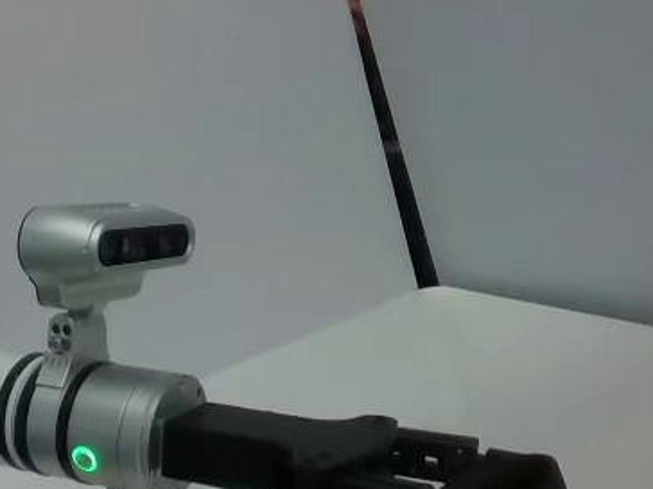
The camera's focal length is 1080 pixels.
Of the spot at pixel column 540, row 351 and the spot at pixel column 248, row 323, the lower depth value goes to the spot at pixel column 540, row 351.
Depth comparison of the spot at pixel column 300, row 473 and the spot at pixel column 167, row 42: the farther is the spot at pixel column 167, row 42.
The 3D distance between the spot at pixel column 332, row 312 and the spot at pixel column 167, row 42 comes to 285mm.
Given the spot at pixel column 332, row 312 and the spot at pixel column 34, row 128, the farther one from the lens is the spot at pixel column 332, row 312.
